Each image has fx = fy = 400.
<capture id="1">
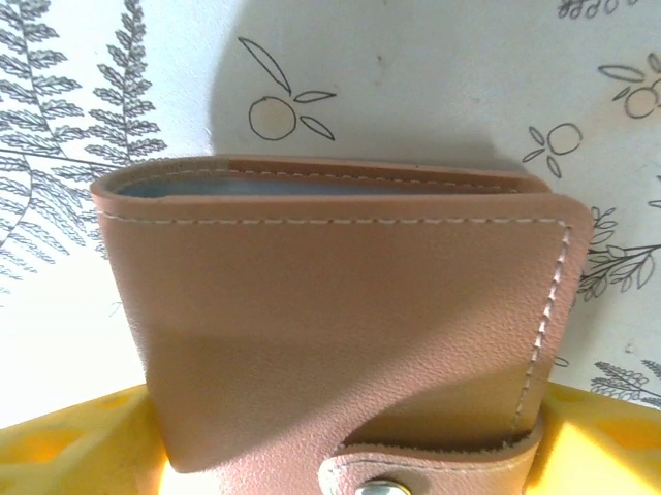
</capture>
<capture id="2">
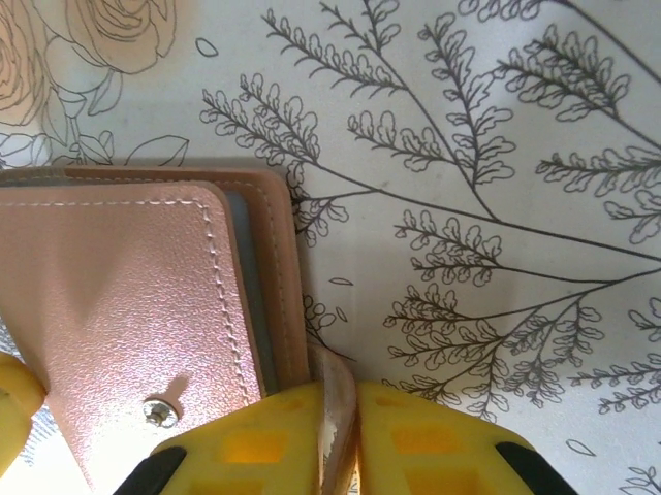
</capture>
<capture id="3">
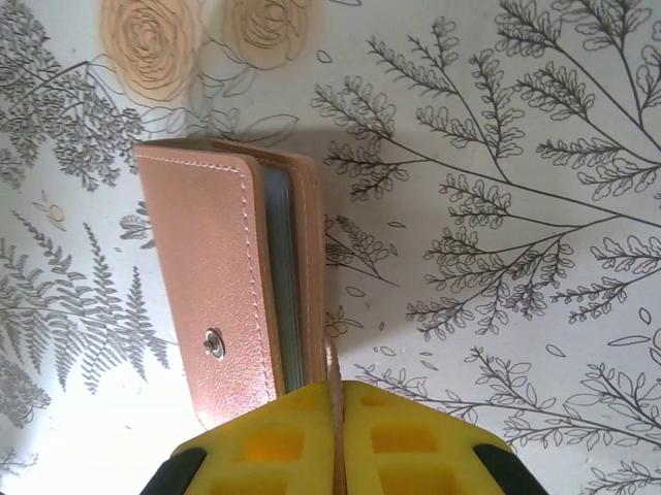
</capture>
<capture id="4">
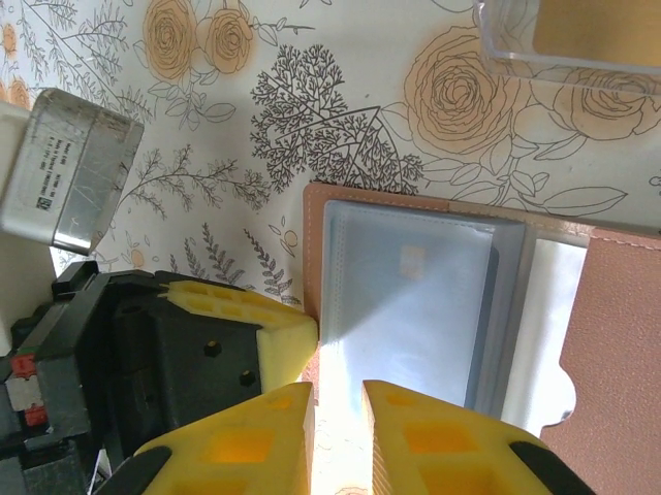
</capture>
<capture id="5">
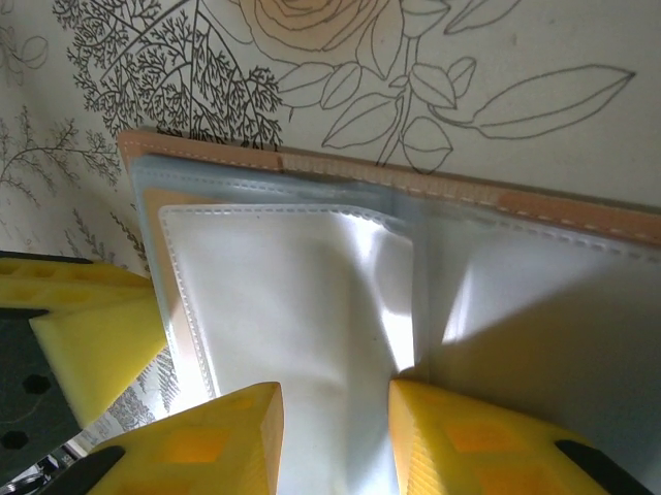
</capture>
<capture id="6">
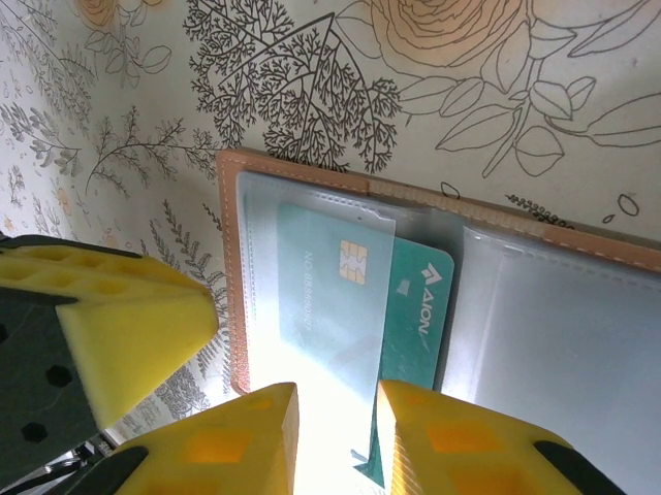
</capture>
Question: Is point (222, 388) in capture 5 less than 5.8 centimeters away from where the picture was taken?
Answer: Nope

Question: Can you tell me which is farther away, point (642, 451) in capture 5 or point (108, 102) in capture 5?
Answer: Point (108, 102) in capture 5

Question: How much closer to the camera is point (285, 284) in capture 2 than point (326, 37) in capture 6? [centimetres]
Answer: 2.0 centimeters

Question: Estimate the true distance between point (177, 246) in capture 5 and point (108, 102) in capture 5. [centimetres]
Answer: Approximately 4.8 centimeters

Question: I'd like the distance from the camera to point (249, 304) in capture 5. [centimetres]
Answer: Approximately 10.5 centimeters

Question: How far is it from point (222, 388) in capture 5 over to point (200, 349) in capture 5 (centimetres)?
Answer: Approximately 1.5 centimeters

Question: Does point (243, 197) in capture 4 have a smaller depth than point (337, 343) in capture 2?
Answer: Nope

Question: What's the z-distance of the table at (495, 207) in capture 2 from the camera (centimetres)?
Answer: Approximately 6.7 centimeters

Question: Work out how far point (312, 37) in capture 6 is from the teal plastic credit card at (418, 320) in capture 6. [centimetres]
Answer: Approximately 7.8 centimeters

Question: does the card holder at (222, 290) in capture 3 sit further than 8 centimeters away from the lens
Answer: Yep

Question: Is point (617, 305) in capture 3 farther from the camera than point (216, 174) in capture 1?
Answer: Yep

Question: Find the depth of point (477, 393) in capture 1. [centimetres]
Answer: Approximately 6.7 centimeters

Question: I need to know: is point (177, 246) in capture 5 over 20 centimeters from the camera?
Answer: Nope

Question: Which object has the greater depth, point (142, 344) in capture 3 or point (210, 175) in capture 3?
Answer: Point (142, 344) in capture 3

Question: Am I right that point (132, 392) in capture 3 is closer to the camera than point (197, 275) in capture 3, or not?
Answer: Nope

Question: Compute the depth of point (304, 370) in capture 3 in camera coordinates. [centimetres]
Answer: Approximately 11.3 centimeters

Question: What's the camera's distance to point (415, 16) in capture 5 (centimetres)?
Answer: Approximately 6.3 centimeters

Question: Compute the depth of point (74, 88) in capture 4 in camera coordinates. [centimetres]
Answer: Approximately 24.9 centimeters

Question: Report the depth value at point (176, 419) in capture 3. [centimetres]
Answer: Approximately 19.2 centimeters

